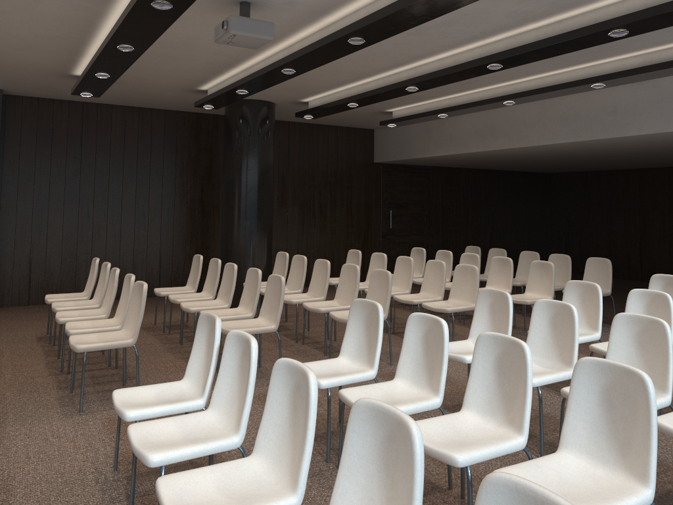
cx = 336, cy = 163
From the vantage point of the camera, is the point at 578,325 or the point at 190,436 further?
the point at 578,325

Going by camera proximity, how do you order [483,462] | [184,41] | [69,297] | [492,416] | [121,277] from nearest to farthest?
[492,416], [483,462], [184,41], [69,297], [121,277]

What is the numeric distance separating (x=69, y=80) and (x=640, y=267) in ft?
38.6

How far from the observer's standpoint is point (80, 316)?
555 cm

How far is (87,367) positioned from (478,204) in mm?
9815

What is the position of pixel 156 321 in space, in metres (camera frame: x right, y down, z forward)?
(-2.36, 2.08, 7.57)

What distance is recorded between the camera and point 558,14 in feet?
15.7

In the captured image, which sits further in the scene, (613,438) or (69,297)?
(69,297)

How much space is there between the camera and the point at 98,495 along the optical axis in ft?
10.0

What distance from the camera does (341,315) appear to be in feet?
18.8

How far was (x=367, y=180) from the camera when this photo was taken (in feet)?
38.9

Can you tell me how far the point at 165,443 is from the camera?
2622 millimetres

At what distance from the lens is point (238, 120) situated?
876 centimetres

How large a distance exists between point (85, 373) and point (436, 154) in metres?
6.78

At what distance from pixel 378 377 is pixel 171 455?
9.91ft

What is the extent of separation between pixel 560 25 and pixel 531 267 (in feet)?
11.5

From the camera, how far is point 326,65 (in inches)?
260

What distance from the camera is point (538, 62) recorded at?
20.9ft

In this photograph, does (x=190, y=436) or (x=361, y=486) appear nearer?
(x=361, y=486)

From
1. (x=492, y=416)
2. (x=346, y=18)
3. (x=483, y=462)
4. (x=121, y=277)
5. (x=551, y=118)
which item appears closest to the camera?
(x=492, y=416)

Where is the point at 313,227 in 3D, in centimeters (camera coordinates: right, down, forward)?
(-44, 125, 1116)

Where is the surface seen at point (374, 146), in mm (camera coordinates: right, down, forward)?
(786, -357, 11977)

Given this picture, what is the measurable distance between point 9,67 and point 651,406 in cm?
725
